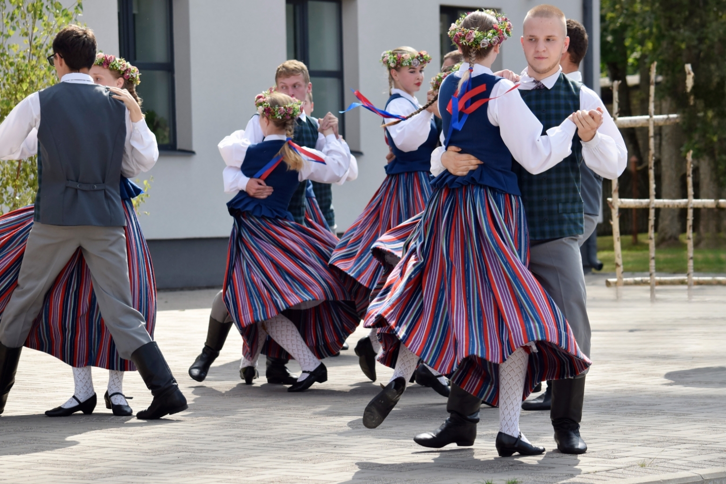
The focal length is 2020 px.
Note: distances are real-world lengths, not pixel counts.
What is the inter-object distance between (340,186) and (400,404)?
47.7 ft

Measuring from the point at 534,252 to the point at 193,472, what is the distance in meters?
1.62

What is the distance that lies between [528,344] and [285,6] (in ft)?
58.7

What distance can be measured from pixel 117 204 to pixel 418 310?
2.14m

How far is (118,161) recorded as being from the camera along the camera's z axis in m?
9.32

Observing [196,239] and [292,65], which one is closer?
[292,65]

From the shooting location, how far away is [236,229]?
38.4 ft

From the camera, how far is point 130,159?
9.56 metres

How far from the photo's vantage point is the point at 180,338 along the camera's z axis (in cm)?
1598

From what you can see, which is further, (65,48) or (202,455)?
(65,48)

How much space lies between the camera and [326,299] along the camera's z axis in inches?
449

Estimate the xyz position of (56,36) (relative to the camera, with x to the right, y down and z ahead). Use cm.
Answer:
(-145, -97, 951)

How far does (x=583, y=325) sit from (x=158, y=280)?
51.2ft

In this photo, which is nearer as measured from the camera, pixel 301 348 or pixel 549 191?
pixel 549 191

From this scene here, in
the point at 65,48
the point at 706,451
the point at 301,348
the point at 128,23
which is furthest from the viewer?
the point at 128,23

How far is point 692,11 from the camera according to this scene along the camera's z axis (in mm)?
38811

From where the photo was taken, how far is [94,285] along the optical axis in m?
9.33

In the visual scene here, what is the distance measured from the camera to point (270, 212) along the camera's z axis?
1161 centimetres

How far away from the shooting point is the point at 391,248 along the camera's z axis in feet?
35.2

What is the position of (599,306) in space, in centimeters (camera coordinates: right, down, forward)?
(246, 67, 2097)

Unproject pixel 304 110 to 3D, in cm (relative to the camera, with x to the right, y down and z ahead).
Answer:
(-38, -86, 1312)

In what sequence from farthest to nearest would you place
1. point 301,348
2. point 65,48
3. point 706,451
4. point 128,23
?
point 128,23
point 301,348
point 65,48
point 706,451

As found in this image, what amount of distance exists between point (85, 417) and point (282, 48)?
15238mm
